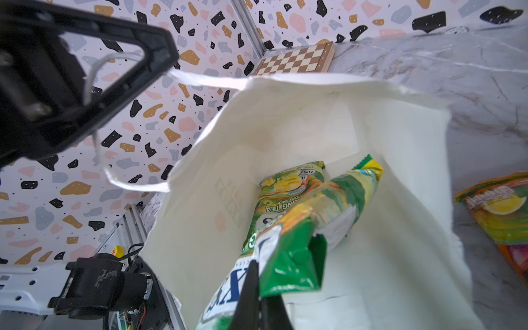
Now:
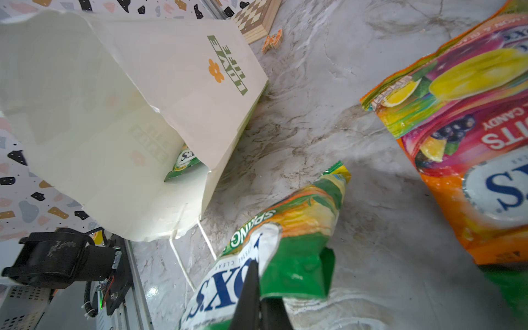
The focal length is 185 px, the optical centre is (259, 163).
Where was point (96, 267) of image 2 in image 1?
[129, 297]
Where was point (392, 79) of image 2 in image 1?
[487, 184]
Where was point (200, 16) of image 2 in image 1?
[242, 44]
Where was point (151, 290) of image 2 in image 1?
out of view
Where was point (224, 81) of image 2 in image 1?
hidden
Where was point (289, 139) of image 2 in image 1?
hidden
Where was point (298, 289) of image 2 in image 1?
on the gripper
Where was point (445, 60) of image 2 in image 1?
out of view
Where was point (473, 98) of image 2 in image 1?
out of view
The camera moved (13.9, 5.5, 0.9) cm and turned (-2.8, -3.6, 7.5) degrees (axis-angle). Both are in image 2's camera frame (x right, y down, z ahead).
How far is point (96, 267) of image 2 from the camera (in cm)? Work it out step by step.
Match in image 1: (129, 297)
Lens distortion: small, but non-square pixels can throw off triangulation
Estimated depth ~ 37.9 cm
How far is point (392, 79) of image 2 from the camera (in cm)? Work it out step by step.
Match in image 1: (487, 184)
Lens distortion: small, but non-square pixels can throw off triangulation
Estimated depth ~ 18.3 cm
